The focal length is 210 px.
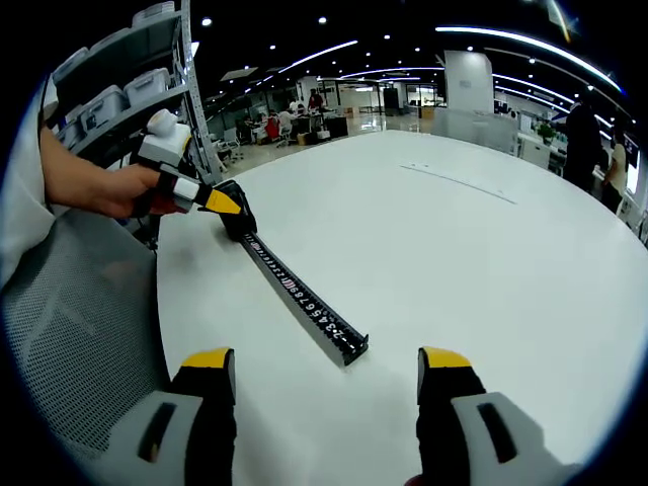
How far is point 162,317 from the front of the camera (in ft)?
0.67

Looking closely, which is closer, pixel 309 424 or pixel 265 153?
pixel 309 424

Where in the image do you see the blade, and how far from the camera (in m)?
(299, 296), 0.199 m

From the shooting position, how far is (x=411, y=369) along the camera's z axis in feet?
0.45

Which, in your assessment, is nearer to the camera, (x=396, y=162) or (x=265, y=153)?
(x=396, y=162)

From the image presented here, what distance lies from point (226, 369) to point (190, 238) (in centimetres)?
36.8

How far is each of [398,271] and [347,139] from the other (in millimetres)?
821

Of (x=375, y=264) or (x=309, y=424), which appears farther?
(x=375, y=264)

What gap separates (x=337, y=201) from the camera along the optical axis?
365 millimetres

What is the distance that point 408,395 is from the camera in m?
0.12

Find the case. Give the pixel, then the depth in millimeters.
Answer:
(235, 222), 299 millimeters

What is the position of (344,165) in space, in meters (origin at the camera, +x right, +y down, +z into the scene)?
(0.044, -0.226, 0.532)

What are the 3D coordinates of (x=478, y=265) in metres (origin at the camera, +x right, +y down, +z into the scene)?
(0.176, 0.017, 0.205)

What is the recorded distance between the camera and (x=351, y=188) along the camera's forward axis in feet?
1.32

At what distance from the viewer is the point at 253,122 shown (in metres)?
4.98

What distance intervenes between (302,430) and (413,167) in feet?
1.79

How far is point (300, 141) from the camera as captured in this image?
434.4 cm

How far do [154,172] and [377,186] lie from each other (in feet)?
1.26

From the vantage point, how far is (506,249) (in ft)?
0.70
